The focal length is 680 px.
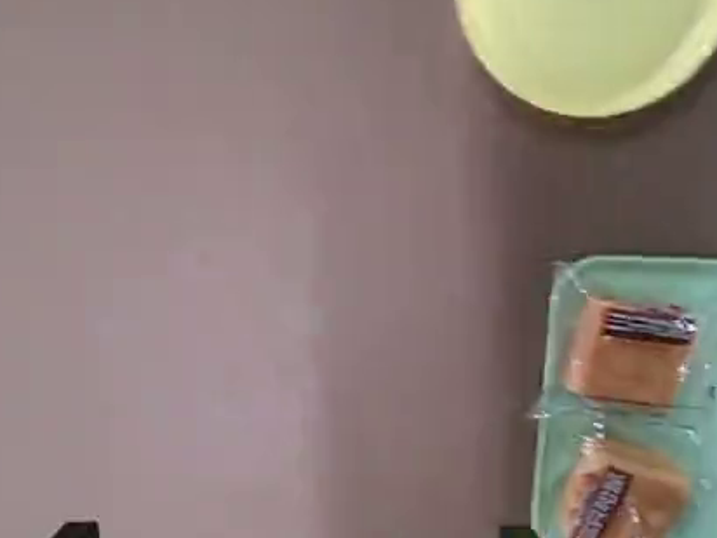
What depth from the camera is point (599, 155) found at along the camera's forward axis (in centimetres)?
49.2

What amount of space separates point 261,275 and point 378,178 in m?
0.11

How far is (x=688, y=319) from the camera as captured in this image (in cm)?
45.7

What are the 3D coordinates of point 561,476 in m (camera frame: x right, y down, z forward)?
(0.158, 0.162, 0.520)

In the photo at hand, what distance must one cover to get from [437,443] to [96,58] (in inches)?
15.22

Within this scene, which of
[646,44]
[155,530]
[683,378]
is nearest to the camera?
[646,44]

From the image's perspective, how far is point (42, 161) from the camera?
50.9 centimetres

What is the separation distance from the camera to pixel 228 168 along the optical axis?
50.4 centimetres

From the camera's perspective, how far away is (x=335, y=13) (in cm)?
48.7

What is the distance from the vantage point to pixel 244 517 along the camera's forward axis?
1.768ft

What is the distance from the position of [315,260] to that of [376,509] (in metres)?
0.21

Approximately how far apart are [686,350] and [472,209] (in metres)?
0.17

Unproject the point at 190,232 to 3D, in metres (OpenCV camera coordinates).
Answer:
(-0.127, -0.027, 0.511)

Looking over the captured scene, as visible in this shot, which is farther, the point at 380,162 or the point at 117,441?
the point at 117,441

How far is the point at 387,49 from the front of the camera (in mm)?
488

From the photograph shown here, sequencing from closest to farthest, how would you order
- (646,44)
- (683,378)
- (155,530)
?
(646,44)
(683,378)
(155,530)

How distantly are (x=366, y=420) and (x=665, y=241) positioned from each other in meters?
0.26

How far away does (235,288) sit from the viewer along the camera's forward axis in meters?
0.52

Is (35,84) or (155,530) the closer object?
(35,84)

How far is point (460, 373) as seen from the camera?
1.695ft

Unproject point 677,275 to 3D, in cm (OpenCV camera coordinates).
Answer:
(23.3, 0.6, 49.8)

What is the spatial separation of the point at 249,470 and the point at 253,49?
0.32 m
